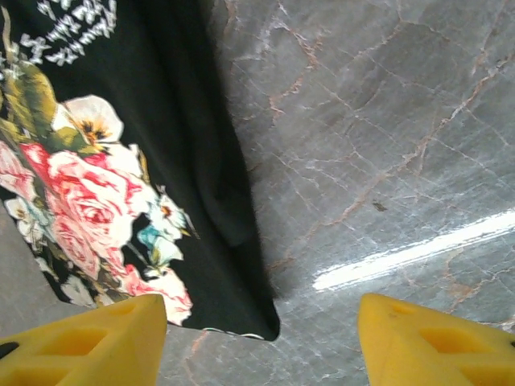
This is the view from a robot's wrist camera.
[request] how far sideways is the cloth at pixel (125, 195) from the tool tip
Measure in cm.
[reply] left: 8.3
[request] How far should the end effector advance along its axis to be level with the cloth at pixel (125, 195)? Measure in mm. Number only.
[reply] 102
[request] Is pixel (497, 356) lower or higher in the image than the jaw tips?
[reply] lower
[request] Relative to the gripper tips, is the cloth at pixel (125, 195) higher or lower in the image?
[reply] higher
